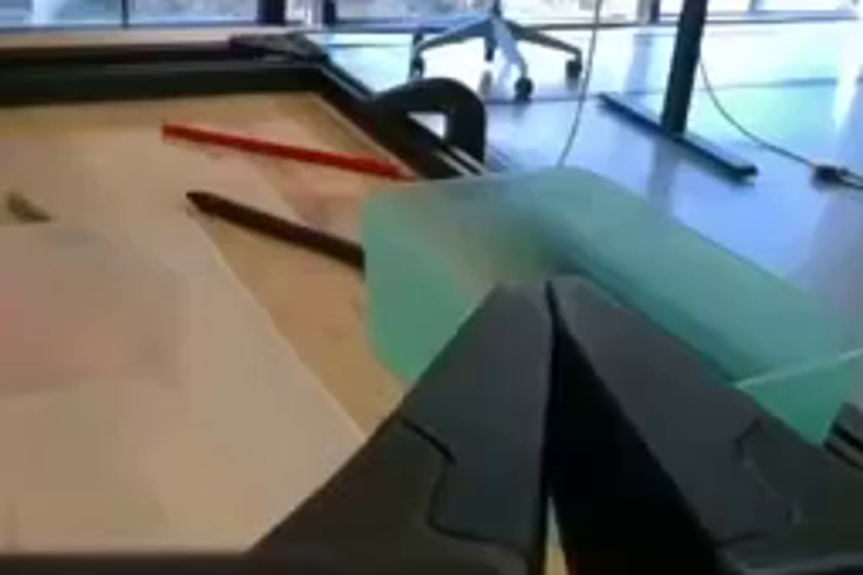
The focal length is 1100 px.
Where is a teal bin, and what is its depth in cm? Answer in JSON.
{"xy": [485, 221], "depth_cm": 51.3}
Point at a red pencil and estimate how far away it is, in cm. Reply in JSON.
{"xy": [170, 130], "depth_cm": 70.7}
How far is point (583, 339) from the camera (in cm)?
8.9
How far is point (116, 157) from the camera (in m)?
0.660
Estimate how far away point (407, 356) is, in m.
0.456
